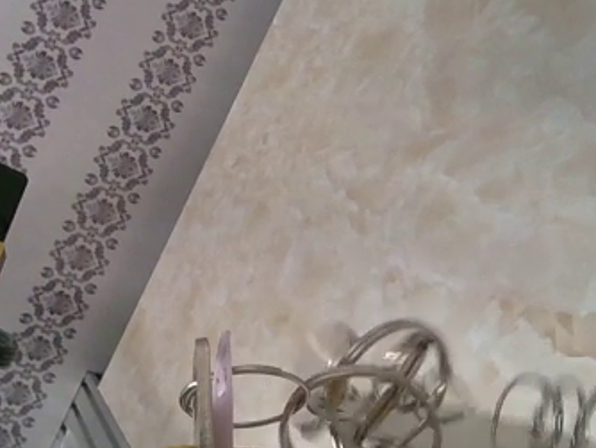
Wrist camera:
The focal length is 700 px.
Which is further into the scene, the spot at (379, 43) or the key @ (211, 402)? spot at (379, 43)
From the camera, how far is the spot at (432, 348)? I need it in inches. 17.0
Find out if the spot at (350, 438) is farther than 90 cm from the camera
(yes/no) No
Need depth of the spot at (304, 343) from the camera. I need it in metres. 0.527
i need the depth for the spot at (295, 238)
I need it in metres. 0.592
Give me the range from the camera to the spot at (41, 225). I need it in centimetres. 76.4
